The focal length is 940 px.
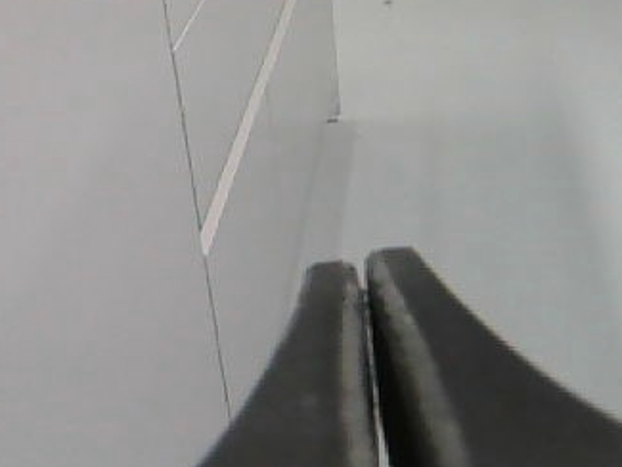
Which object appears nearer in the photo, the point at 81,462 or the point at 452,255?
the point at 81,462

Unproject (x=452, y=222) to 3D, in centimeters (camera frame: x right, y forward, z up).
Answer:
(26.2, 177.4, 2.0)

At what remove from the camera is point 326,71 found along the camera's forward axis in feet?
6.307

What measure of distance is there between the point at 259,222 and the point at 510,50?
137.8cm

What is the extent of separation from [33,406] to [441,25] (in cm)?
215.9

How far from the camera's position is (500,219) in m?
1.775

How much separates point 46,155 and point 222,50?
17.84 inches

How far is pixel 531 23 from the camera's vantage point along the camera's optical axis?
2.501m

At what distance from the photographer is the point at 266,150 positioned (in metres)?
1.248

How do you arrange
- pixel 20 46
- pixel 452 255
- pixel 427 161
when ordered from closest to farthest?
pixel 20 46 → pixel 452 255 → pixel 427 161

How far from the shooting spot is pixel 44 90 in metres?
0.560

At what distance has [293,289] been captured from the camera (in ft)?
4.966

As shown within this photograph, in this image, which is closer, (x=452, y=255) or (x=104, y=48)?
(x=104, y=48)

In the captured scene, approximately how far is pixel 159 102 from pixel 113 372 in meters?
0.224

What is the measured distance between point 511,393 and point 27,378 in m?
0.507

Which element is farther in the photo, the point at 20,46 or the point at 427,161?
the point at 427,161

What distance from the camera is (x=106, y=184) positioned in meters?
0.665

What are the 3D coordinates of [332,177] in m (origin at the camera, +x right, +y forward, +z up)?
(0.043, 1.936, 0.115)

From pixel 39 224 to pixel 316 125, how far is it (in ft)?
4.127

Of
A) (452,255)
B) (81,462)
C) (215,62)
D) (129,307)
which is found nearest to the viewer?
(81,462)

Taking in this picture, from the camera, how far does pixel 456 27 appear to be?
252.9cm

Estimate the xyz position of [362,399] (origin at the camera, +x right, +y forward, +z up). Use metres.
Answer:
(0.004, 0.083, -0.014)

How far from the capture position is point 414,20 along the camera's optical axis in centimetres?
259.2
